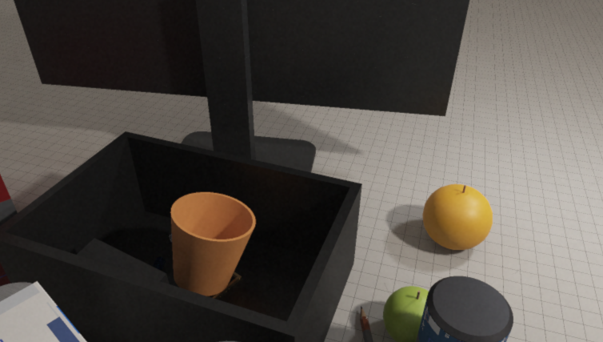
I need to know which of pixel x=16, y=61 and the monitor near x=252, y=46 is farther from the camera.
That's pixel x=16, y=61.
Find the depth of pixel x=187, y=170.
That's 57.0 centimeters.
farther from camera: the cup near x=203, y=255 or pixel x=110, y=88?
Pixel x=110, y=88 is deeper.
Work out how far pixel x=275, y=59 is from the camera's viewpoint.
The camera is 61.4 centimeters from pixel x=275, y=59.
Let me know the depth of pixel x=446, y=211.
55.3 centimeters.
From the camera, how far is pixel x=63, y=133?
Somewhere near 81.1 centimeters.
